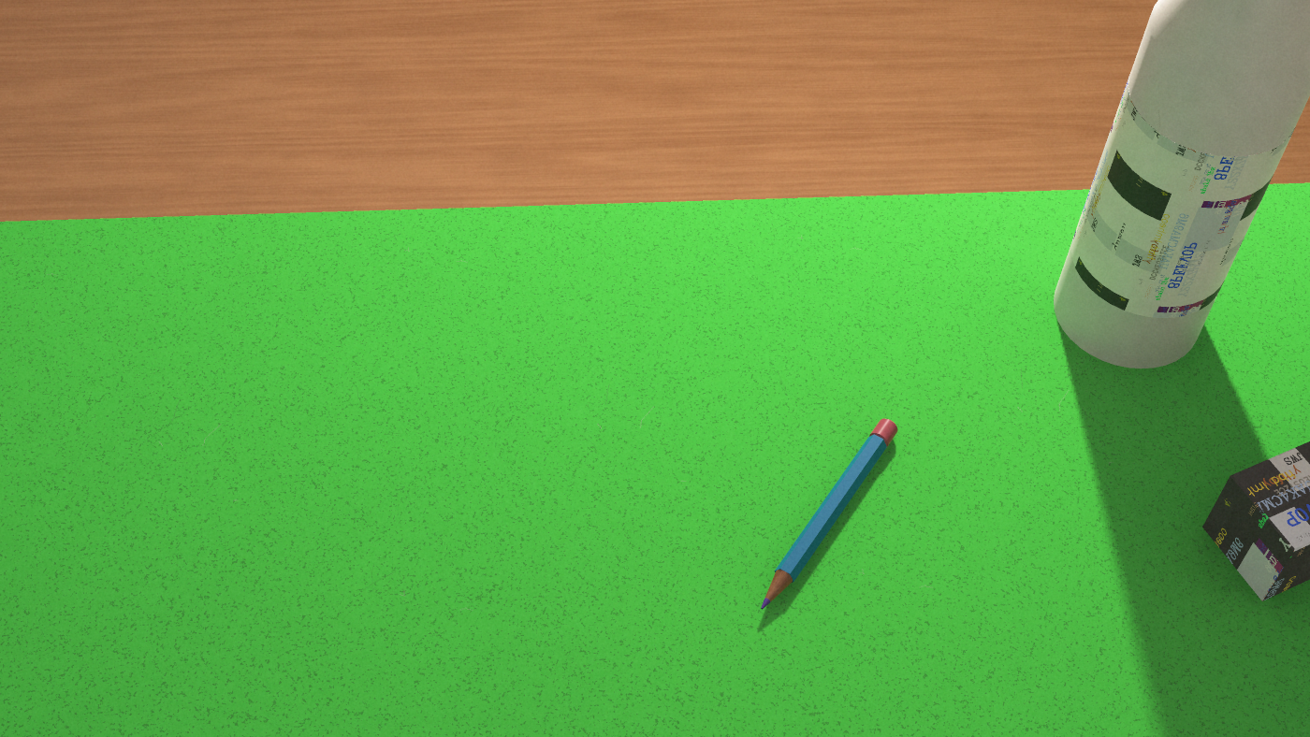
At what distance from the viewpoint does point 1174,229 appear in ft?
2.554

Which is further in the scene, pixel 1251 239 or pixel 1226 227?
pixel 1251 239

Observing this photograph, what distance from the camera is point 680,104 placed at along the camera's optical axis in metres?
1.878

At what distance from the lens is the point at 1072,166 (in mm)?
1843

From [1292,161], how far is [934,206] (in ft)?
3.602

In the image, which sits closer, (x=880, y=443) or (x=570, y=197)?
(x=880, y=443)

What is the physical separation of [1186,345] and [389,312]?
40.4cm

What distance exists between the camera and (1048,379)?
0.850 metres

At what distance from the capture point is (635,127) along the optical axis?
6.075 feet

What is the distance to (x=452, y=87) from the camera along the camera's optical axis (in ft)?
6.166

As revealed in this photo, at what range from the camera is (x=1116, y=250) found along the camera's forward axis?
806mm

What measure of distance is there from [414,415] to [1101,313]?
34.3cm

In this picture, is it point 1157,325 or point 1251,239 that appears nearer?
point 1157,325

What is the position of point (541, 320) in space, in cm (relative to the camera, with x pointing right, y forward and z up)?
(-5.8, 86.1, 2.5)

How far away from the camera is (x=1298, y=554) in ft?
2.446

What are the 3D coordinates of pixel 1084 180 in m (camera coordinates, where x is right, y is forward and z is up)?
(0.465, 1.830, 0.204)

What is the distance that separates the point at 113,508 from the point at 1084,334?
0.481m
